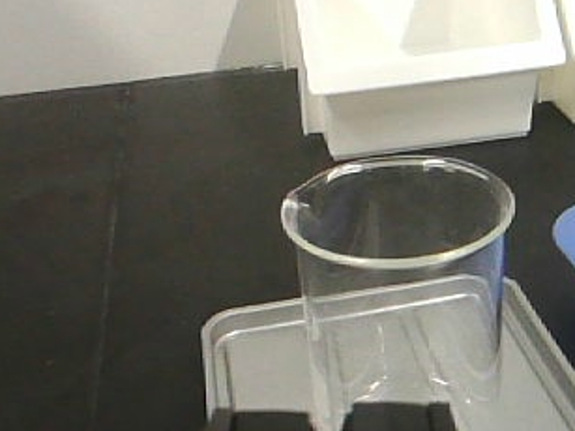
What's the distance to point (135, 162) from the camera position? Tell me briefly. 60.0 cm or so.
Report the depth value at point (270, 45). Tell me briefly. Close to 75.4 cm.
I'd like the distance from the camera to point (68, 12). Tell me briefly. Around 73.0 cm.
